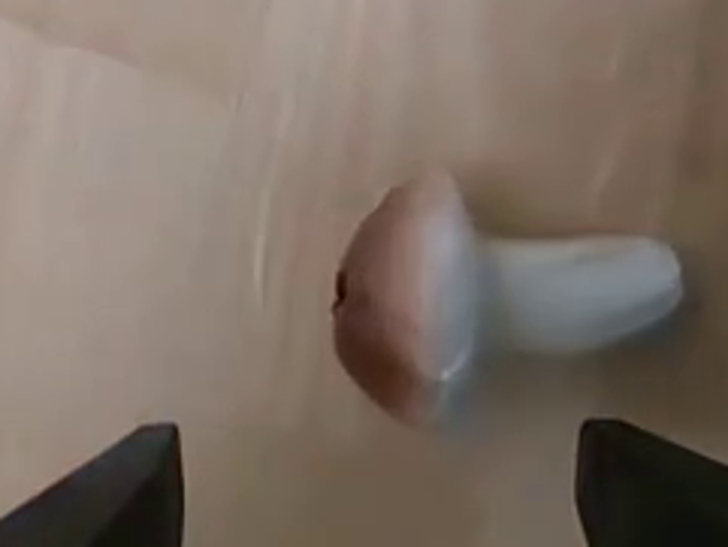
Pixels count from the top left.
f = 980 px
what depth is the spot at (672, 176) at
Answer:
around 4.5 inches
What's the length of the vector from the spot at (291, 321) to the spot at (505, 542)?
Answer:
around 1.6 inches
What's the camera's distance to the small white mushroom @ (475, 309)?
Answer:
around 4.3 inches
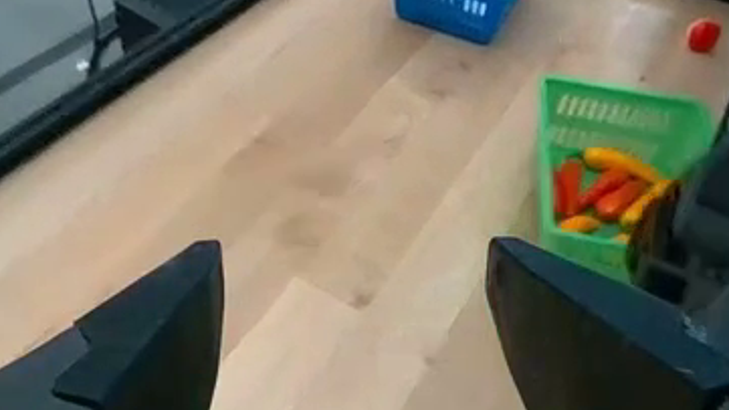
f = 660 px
what depth is the green basket @ (610, 176) at
Answer:
around 18.5 inches
What's the length of the vector from the spot at (348, 344) to the green basket @ (610, 176)?
Answer:
around 8.9 inches
What's the camera's distance to the spot at (584, 3)?
Answer:
around 26.2 inches
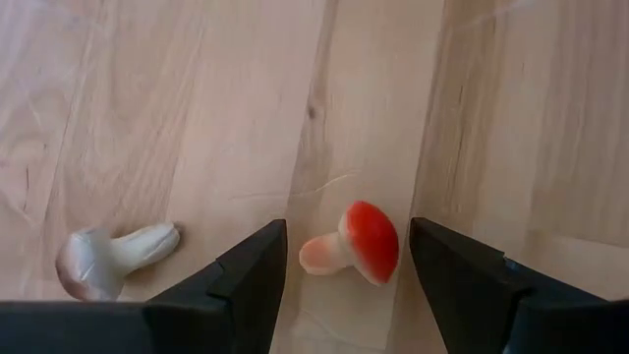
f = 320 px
what depth is the spot at (284, 71) at
Answer:
around 5.0 inches
What's the length of the vector from the spot at (59, 182) to the red-capped toy mushroom @ (356, 244)?
Answer:
around 4.7 inches
What's the camera's distance to the white mushroom @ (111, 258)?
Answer:
around 4.2 inches
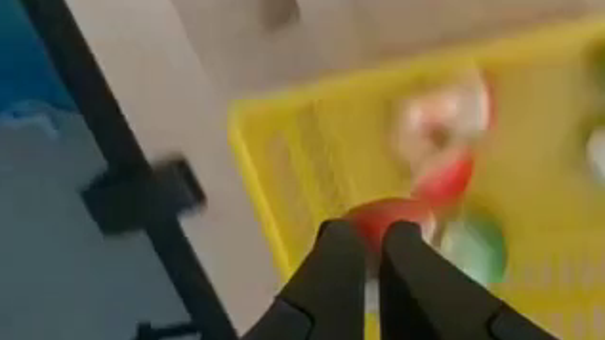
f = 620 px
what depth is the spot at (285, 272) at
Answer:
around 8.1 inches
What's the length of the vector from the spot at (556, 224) to the spot at (237, 264)?
Answer:
around 5.5 inches
What's the camera's distance to the spot at (4, 268)?
Answer:
around 54.0 inches
